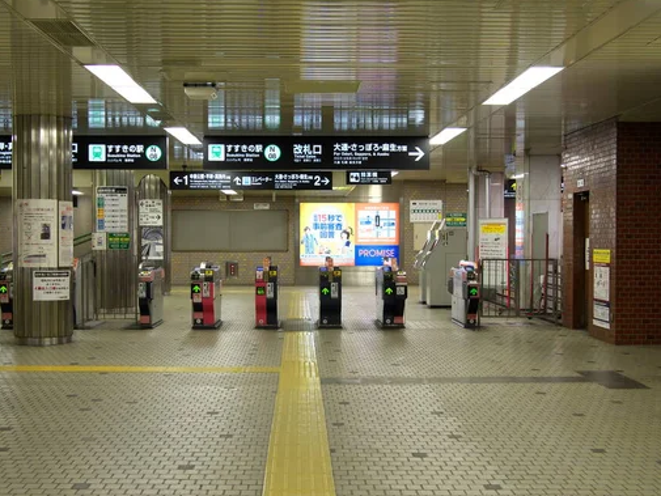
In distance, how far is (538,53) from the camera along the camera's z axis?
6.72m

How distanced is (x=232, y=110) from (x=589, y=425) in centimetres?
625

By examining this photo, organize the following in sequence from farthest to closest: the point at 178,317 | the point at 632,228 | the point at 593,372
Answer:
1. the point at 178,317
2. the point at 632,228
3. the point at 593,372

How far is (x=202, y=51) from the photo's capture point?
21.9 ft

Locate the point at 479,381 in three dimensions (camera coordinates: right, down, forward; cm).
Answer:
(170, 153, 768)

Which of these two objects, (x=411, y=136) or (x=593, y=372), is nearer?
(x=593, y=372)

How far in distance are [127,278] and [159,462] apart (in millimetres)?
10672

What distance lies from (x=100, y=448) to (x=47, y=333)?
5.62m

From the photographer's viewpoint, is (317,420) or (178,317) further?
(178,317)

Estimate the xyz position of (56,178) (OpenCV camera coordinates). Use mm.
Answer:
(-4186, -1061, 10185)

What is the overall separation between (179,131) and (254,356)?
14.0ft

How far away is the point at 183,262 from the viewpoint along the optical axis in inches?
934

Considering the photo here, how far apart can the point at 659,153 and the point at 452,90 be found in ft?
13.0

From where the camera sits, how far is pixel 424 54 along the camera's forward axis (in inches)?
268

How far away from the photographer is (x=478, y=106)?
30.6 feet

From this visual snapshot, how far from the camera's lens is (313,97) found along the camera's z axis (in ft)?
28.9

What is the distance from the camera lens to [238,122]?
10.4 meters

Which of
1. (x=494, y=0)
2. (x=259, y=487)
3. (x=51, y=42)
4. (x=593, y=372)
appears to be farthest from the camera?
(x=593, y=372)

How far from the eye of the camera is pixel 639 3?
5.31 meters

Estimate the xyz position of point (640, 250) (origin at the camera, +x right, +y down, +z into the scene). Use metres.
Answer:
(4.69, 0.04, 10.25)

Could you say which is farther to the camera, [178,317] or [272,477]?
[178,317]

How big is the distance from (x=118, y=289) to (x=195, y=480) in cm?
1118

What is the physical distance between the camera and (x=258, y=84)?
8.06 m
